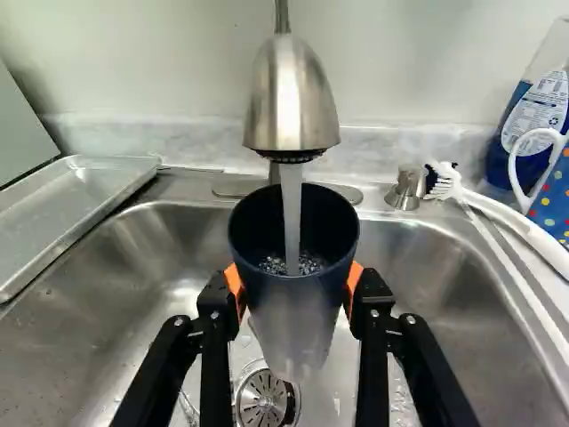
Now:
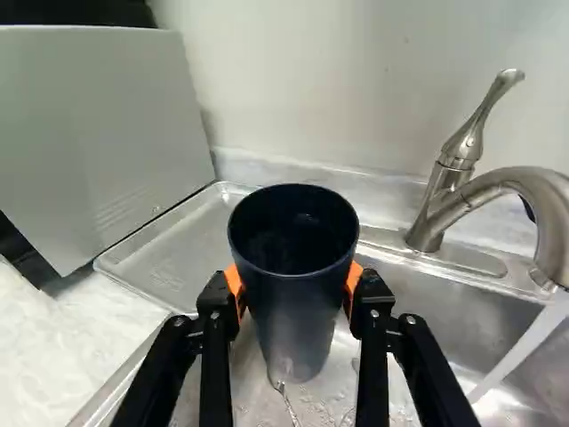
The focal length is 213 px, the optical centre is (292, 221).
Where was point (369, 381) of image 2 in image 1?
on the gripper
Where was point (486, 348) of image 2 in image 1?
hidden
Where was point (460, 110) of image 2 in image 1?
[293, 35]
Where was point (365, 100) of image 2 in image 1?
[197, 31]
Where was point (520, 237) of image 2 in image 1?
[378, 166]
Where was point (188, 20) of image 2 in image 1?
out of view
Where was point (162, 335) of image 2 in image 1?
on the gripper
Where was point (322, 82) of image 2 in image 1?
[143, 13]
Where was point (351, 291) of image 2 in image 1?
on the gripper
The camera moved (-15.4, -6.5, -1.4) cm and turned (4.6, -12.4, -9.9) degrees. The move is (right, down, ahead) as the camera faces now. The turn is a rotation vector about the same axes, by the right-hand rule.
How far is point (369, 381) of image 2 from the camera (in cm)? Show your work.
In image 1: it moves with the camera, so can't triangulate
Depth by eye ≈ 9.0 cm
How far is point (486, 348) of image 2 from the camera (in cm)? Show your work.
In image 1: hidden, so can't triangulate
Depth by eye ≈ 36.2 cm
